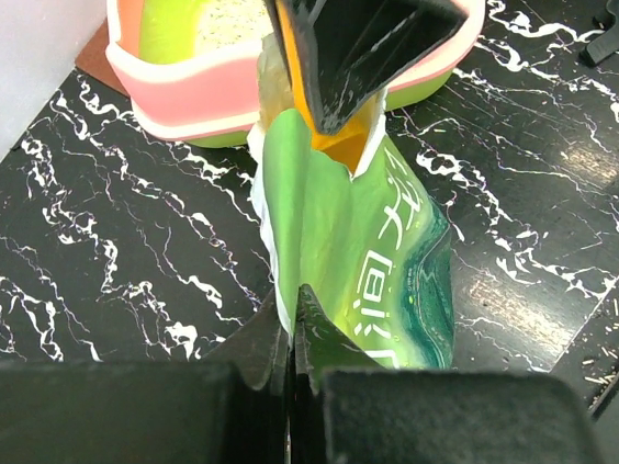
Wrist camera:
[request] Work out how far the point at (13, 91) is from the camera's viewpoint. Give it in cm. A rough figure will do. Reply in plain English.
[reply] Relative to the camera, the point at (13, 91) sits at a depth of 57 cm.
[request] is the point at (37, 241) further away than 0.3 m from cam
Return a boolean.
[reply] True
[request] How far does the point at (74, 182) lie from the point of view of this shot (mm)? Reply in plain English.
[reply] From the viewpoint of this photo, the point at (74, 182) is 558 mm away.
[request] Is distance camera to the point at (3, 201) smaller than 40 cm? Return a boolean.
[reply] False
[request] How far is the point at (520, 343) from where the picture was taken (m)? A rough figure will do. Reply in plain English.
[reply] Looking through the camera, the point at (520, 343) is about 0.37 m away.
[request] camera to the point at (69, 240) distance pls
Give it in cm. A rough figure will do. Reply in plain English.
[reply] The distance between the lens and the point at (69, 240) is 53 cm.
